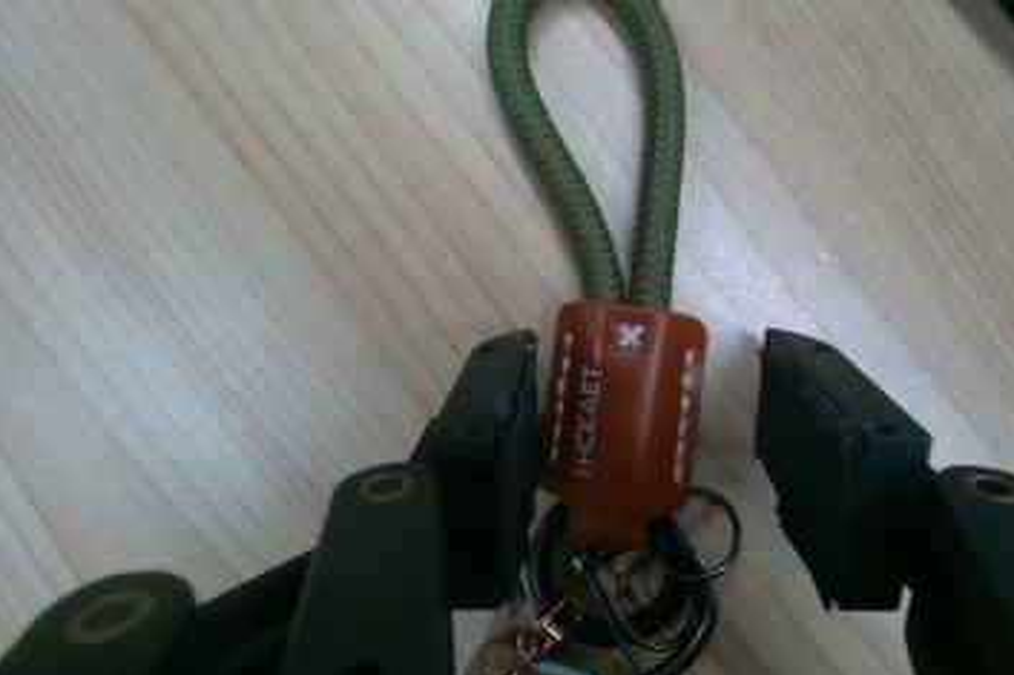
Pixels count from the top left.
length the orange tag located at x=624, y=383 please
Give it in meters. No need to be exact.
about 0.04 meters
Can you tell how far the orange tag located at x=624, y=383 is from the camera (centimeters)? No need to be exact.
about 10 centimeters
